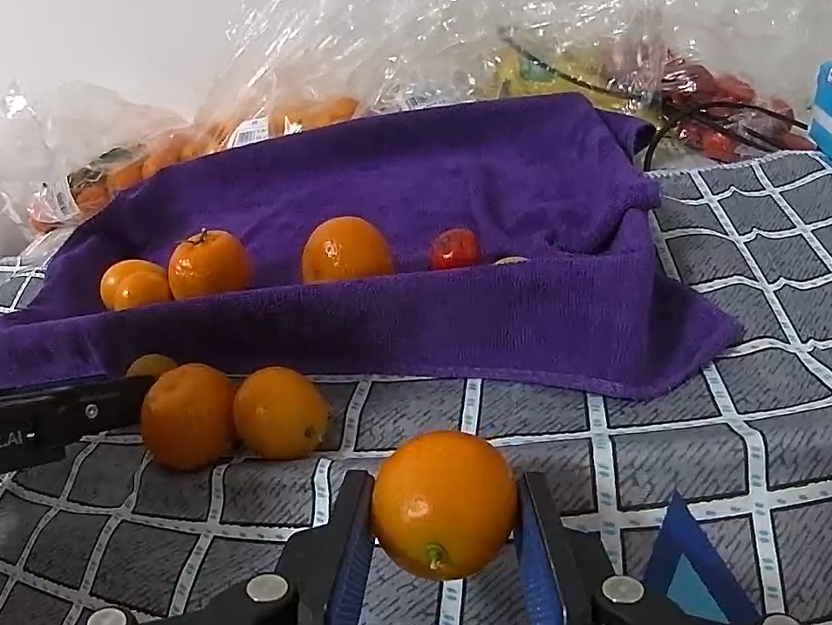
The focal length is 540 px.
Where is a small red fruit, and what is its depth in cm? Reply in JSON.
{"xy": [456, 247], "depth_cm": 22.1}
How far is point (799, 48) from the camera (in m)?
0.316
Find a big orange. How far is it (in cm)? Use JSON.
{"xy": [344, 247], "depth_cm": 20.8}
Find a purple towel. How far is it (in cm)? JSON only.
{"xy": [543, 176], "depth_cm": 30.0}
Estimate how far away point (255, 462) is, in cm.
17.8
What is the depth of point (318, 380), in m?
0.209
